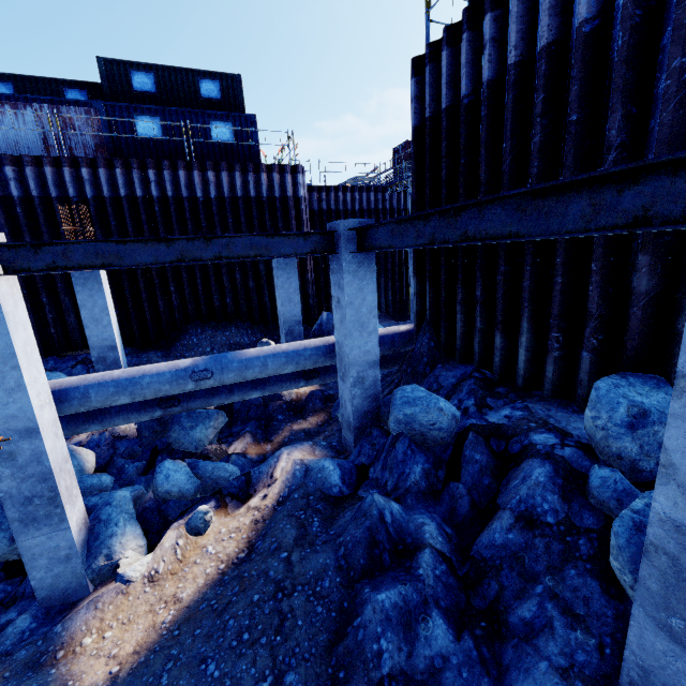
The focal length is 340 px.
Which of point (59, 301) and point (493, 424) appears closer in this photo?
point (493, 424)

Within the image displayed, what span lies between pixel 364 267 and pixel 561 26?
393cm

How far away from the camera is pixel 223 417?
28.0ft

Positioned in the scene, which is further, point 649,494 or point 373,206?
point 373,206

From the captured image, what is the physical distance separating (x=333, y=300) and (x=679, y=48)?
4955 millimetres

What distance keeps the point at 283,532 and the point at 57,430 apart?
11.7 ft

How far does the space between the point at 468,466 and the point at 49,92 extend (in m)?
23.7

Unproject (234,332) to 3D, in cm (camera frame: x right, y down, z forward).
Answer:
(-446, -42, 1406)

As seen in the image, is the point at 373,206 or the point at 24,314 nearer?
the point at 24,314

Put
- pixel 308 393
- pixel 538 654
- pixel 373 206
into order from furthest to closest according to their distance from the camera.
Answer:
pixel 373 206 → pixel 308 393 → pixel 538 654

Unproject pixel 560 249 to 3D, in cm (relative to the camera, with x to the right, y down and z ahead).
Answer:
(299, -129, 473)

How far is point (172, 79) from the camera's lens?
16.0 m

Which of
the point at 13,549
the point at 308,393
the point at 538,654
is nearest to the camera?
the point at 538,654

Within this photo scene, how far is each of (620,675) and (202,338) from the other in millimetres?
13646

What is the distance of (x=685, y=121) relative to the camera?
3.44 meters

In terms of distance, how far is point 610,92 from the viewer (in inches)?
155

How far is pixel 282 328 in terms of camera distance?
1076 cm

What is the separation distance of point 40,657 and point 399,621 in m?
4.51

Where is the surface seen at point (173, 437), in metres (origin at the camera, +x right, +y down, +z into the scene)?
(-3.87, 2.16, 7.82)

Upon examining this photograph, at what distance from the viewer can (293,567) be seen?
403 cm

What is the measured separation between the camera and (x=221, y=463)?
259 inches

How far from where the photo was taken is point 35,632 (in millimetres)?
4566

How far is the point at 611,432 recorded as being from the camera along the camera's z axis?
3.60m
